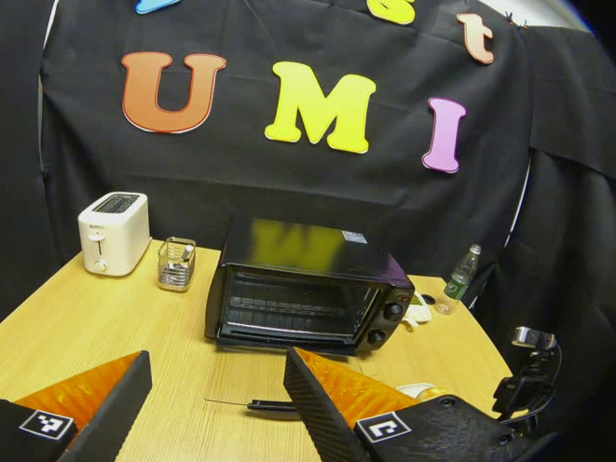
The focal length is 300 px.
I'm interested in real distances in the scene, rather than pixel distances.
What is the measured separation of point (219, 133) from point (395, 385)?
33.21 inches

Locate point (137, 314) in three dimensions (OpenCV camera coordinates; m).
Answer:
(-0.313, 0.184, 0.475)

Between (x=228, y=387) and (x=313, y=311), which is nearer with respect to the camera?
(x=228, y=387)

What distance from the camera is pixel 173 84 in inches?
28.58

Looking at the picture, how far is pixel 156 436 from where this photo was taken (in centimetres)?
26.4

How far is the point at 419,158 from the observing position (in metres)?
0.948

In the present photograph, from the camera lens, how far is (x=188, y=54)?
2.313 ft

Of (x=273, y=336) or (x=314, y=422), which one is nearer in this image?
(x=314, y=422)

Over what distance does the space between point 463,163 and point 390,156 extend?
1.034ft

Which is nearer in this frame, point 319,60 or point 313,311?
point 313,311

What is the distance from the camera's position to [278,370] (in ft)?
1.486

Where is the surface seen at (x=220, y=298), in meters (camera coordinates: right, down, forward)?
(-0.133, 0.121, 0.438)

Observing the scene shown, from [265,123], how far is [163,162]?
1.095 feet

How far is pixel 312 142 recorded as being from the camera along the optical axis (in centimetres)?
88.4

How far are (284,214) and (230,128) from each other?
1.123 feet

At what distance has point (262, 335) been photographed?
48.2 centimetres

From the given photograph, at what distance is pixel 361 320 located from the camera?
0.501 meters
